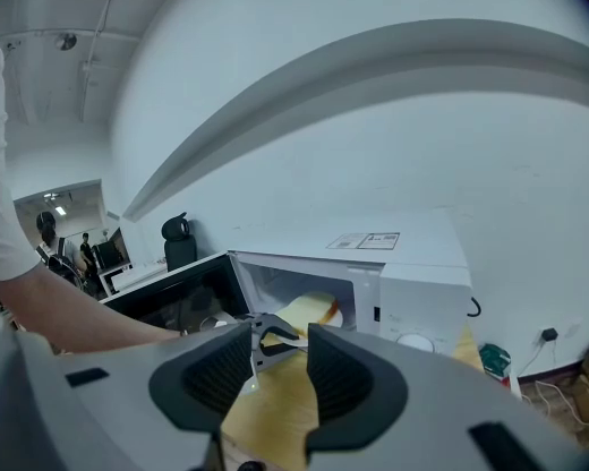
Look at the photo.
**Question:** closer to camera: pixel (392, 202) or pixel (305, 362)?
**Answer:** pixel (305, 362)

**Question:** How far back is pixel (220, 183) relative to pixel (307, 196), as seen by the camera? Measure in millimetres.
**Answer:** roughly 212 mm

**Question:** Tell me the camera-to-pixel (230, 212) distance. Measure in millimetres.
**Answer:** roughly 904 mm

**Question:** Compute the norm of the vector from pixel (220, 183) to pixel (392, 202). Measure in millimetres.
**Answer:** roughly 840 mm

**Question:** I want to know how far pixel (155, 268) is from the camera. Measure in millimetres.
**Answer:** roughly 1324 mm

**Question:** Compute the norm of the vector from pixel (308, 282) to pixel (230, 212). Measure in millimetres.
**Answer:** roughly 608 mm

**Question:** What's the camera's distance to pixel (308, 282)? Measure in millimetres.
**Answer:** roughly 548 mm

